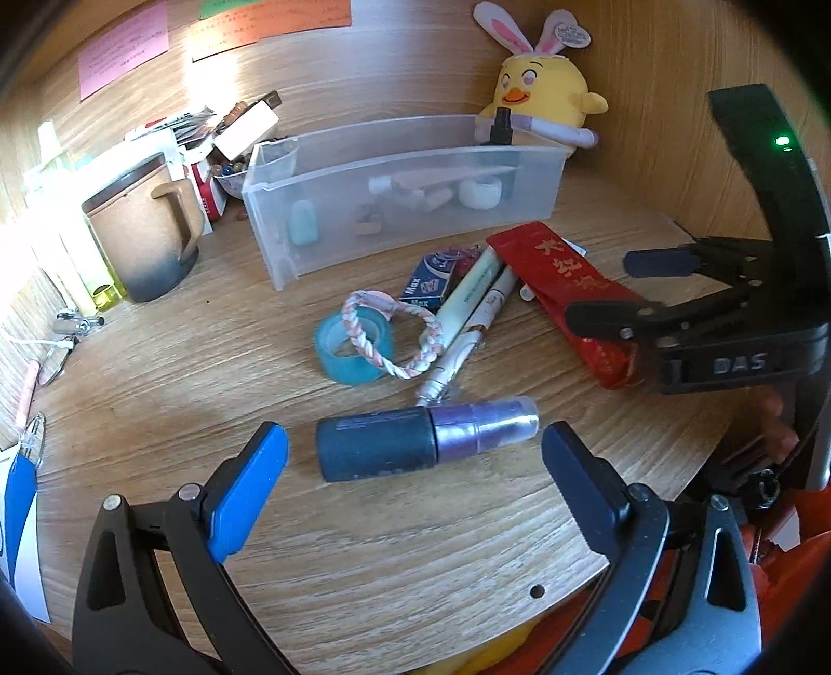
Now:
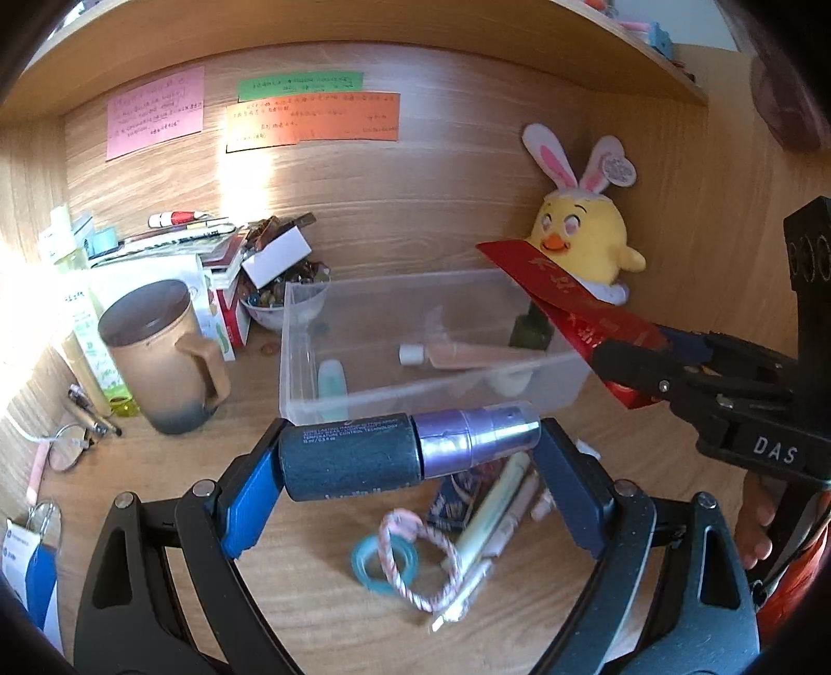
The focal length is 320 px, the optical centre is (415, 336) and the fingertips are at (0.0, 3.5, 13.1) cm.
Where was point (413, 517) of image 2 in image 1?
[384, 296]
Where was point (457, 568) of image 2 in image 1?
[440, 332]
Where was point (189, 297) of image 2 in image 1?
[164, 158]
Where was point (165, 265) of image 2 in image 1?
[142, 144]
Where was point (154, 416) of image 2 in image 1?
[132, 281]
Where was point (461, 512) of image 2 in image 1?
[438, 286]
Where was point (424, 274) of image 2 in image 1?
[387, 120]
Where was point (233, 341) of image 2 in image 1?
[209, 212]
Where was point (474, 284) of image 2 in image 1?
[438, 124]
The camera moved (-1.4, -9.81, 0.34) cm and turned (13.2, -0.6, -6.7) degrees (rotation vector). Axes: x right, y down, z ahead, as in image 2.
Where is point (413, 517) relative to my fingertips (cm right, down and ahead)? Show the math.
Same point in image 1: (384, 296)
Lens distortion: too large to triangulate
Depth: about 18.0 cm
Right of the camera: about -0.1 cm
Down from the camera: about 11.4 cm
From the fingertips = (right, down, depth) - fingertips = (-0.1, 11.4, 18.0) - (0.0, 3.5, 13.1) = (-0.1, 7.9, 4.9) cm
If I closed now, would that point be between the fingertips? no
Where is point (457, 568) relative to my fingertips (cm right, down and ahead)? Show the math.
Same point in image 1: (440, 332)
Lens distortion: too large to triangulate
Depth: about 14.6 cm
Right of the camera: about 2.4 cm
Down from the camera: about 13.2 cm
From the fingertips = (right, down, depth) - fingertips = (2.4, 13.2, 14.6) - (0.0, 3.5, 13.1) = (2.4, 9.7, 1.5) cm
If I closed now, would that point be between the fingertips? no
